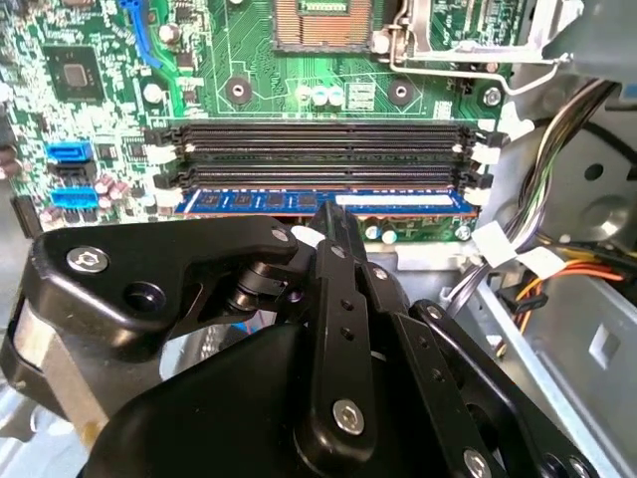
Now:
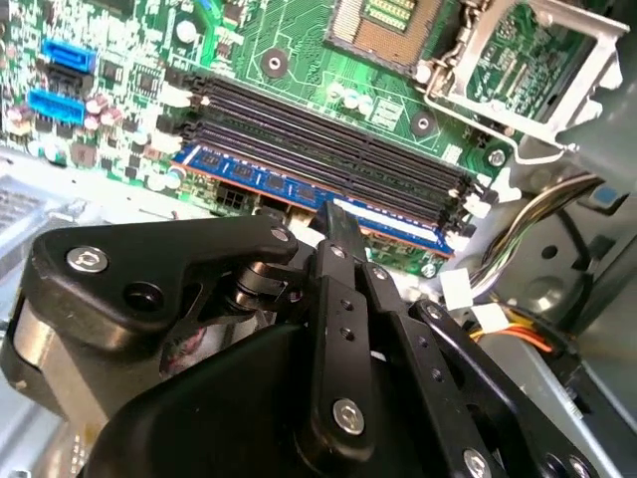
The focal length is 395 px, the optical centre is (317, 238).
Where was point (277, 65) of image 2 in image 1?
[241, 91]
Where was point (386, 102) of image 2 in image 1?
[356, 84]
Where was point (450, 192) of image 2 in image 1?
[454, 149]
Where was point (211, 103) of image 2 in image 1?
[196, 147]
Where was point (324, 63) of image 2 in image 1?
[283, 71]
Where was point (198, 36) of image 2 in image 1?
[164, 93]
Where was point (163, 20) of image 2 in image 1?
[131, 91]
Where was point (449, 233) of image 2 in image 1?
[467, 190]
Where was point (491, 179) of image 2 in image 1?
[494, 120]
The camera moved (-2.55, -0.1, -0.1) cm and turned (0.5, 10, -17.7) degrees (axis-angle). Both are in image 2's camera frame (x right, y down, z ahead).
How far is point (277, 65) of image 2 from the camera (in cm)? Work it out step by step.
Match in image 1: (241, 91)
Lens distortion: small
Corrected for the turn = (241, 91) rotated by (-0.5, -10, 17.7) degrees = (219, 62)
Shift in x = 219 − 277 = -58 px
Pixels from centre = 219 − 317 = -98 px
Depth = (focal length × move right − pixels from centre × move ahead) ÷ shift = (395 × (-2.55) − (-98) × (-0.1)) ÷ (-58) = (-1007.25 − 9.8) ÷ (-58) = -1017.05 ÷ (-58) = 17.5 cm
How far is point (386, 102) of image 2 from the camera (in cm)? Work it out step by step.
Match in image 1: (356, 84)
Lens distortion: small
Corrected for the turn = (356, 84) rotated by (-0.5, -10, 17.7) degrees = (332, 98)
Shift in x = 332 − 386 = -54 px
Pixels from centre = 332 − 317 = 15 px
Depth = (focal length × move right − pixels from centre × move ahead) ÷ shift = (395 × (-2.55) − 15 × (-0.1)) ÷ (-54) = (-1007.25 − (-1.5)) ÷ (-54) = -1005.75 ÷ (-54) = 18.6 cm
